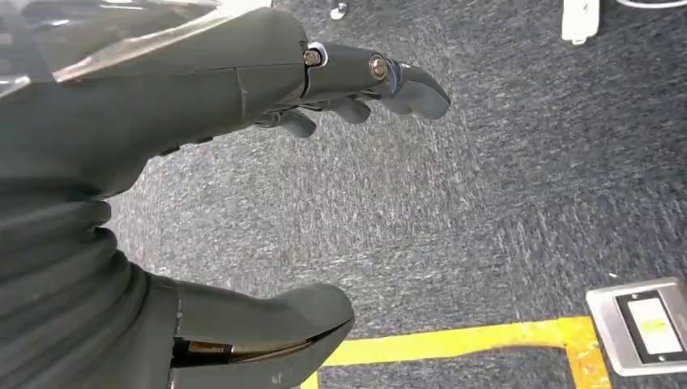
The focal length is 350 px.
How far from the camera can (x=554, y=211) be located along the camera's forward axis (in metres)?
0.568

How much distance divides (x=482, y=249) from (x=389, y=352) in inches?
9.91

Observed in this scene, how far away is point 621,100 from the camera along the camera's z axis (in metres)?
0.566

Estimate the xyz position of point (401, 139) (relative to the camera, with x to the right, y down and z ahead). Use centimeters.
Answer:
(11.0, -12.0, 73.4)

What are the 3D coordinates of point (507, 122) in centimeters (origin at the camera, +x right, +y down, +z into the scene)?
(29.4, -13.7, 64.2)

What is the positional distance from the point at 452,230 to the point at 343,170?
276 millimetres

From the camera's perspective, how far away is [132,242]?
108.0cm

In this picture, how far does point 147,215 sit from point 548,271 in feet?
3.572

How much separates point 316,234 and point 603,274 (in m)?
0.524

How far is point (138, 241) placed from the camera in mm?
1067

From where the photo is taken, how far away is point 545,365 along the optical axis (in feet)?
1.699

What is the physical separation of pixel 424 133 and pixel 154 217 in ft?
2.794

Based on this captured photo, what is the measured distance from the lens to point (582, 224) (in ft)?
1.788

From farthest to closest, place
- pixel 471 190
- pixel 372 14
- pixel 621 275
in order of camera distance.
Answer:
pixel 372 14, pixel 471 190, pixel 621 275

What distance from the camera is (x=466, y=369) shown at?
565 millimetres

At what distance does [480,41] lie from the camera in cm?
70.9

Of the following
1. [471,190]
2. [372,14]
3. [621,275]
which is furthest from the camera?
[372,14]

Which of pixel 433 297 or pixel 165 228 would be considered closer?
pixel 433 297

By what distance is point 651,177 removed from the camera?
0.521 m

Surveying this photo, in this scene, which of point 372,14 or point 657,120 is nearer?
point 657,120

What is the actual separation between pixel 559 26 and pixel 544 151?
0.824 ft

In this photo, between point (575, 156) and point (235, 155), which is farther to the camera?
point (235, 155)

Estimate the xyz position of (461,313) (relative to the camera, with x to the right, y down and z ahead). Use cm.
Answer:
(19.1, 19.9, 59.1)
